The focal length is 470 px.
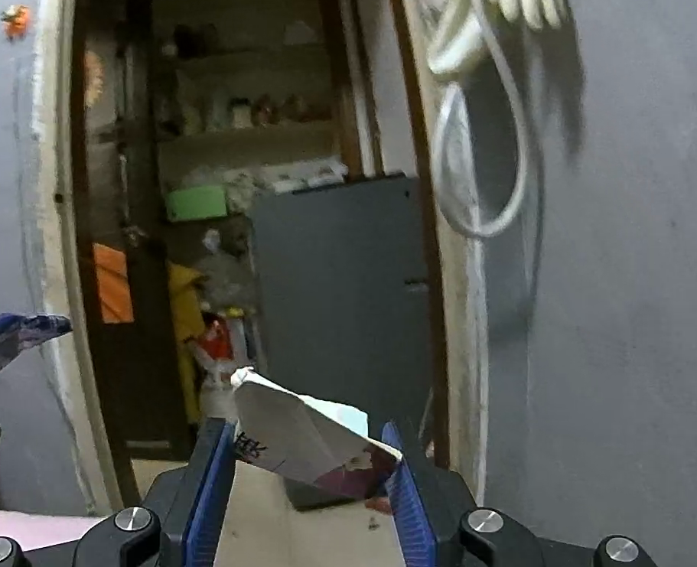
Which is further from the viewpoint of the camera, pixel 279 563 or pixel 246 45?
pixel 246 45

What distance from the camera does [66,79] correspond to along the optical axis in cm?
71.6

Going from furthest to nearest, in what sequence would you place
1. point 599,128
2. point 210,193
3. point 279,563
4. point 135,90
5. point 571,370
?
point 210,193
point 135,90
point 279,563
point 571,370
point 599,128

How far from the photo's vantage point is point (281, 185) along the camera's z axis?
1996 mm

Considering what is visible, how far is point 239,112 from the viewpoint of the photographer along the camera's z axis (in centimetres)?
197.4

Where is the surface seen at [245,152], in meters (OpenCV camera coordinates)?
(-0.444, -0.583, 1.996)

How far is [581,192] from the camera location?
0.630 metres

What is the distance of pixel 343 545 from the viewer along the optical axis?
40.59 inches

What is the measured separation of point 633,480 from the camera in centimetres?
53.0

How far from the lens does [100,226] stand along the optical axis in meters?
1.477

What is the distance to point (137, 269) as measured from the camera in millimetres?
1505

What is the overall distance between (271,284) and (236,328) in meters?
0.661

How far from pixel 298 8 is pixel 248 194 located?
96.6 centimetres

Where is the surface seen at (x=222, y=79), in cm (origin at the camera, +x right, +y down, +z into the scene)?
(-55.4, -93.6, 195.2)

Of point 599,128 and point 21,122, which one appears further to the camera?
point 21,122

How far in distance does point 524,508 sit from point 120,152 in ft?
5.316

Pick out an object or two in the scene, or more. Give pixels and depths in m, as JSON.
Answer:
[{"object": "open doorway", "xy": [227, 182], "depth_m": 1.959}, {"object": "crumpled white paper carton", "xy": [307, 438], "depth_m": 0.099}, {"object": "hose", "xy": [521, 133], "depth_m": 0.683}]

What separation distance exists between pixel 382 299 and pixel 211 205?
96.8cm
